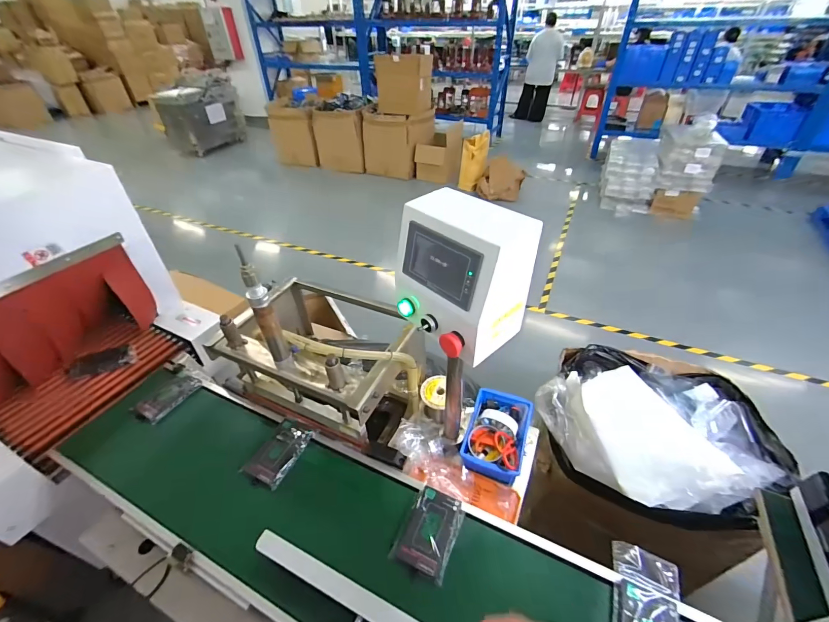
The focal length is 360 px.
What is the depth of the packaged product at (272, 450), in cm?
78.4
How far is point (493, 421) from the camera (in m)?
0.827
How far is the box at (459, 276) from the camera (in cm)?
56.1
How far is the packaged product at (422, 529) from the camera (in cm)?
66.7
